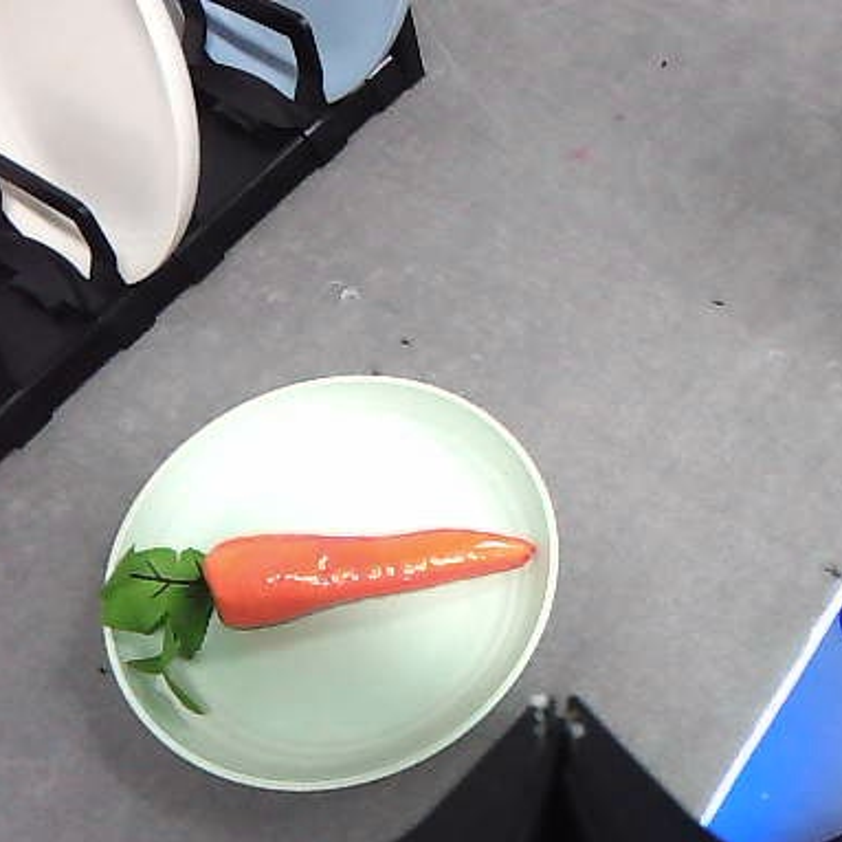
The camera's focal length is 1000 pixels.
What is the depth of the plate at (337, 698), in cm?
46.5
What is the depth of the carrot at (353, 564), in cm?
42.2
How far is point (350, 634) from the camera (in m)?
0.45
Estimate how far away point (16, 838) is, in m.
0.41
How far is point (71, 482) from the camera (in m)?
0.49
